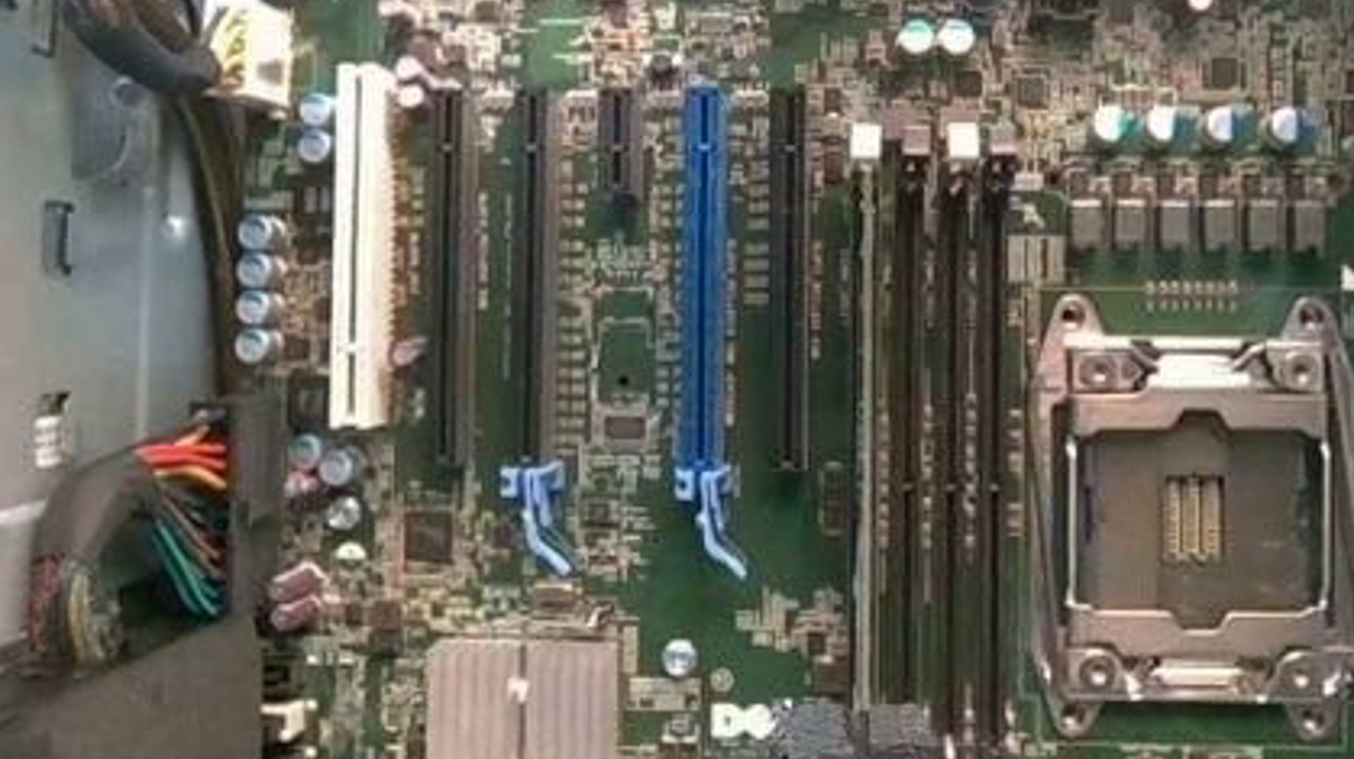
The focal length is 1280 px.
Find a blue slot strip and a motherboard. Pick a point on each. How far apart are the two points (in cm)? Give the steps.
Blue slot strip: at (699, 447), depth ≈ 30.2 cm
Motherboard: at (1048, 353), depth ≈ 30.5 cm
Difference across the image ≈ 8.6 cm
Depth difference = 30.5 - 30.2 = 0.3 cm
Distance = √(difference across the image² + depth difference²) = √(8.6² + 0.3²) = 8.6 cm
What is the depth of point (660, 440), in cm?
30.9
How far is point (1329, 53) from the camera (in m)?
0.306
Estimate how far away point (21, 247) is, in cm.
24.6
